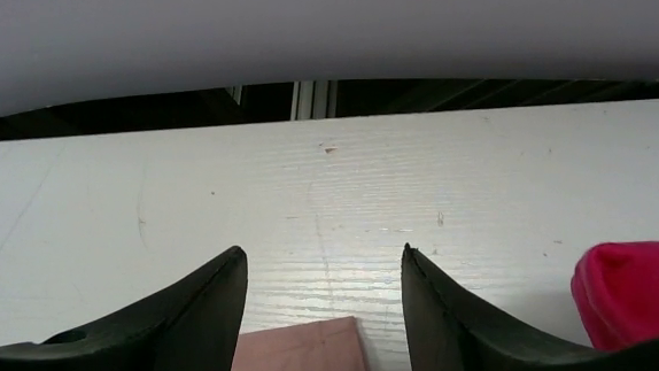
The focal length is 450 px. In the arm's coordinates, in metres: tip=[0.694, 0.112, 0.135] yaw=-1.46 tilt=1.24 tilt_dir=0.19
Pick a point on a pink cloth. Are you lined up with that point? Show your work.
Pink cloth: pixel (638, 292)
Spot straight below the gripper: (373, 303)
Offset right in the image ≈ 0.091 m
Offset up in the image ≈ -0.014 m (as if seen from straight overhead; perspective puts the point's pixel above the landing spot)
Image right, in the arm's axes = (cos(yaw), sin(yaw)) = (cos(-1.46), sin(-1.46)) = (0.111, -0.994)
Image up, in the arm's axes = (-sin(yaw), cos(yaw)) = (0.994, 0.111)
Move = offset right * image right + offset up * image up = 0.091 * (0.111, -0.994) + (-0.014) * (0.994, 0.111) = (-0.004, -0.092) m
New position = tip + move = (0.694, 0.112) + (-0.004, -0.092) = (0.690, 0.020) m
Length of the move = sqrt((-0.004)^2 + (-0.092)^2) = 0.092 m
Lined up (within 0.02 m)? 0.092 >= 0.02, so no
